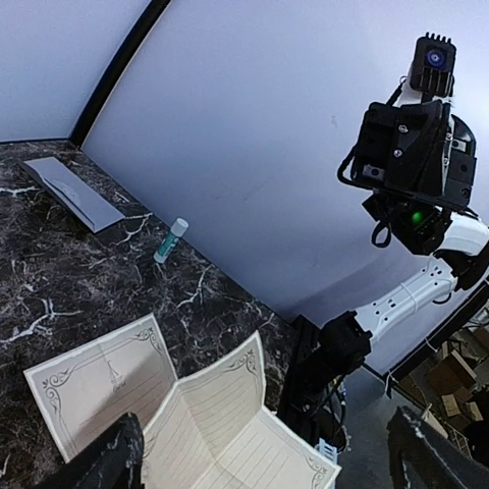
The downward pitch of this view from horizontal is 21°.
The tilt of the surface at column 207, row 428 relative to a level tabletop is 64°.
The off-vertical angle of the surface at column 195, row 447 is 42°.
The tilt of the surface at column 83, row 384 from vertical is 58°.
